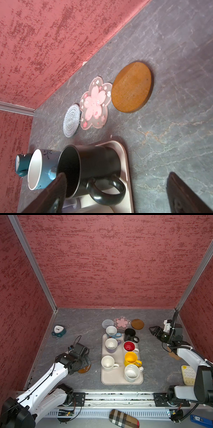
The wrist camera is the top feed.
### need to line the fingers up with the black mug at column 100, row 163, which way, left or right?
Should be left.

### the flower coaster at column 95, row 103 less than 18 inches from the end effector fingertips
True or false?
true

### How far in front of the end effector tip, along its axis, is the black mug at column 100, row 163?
101 millimeters or so.

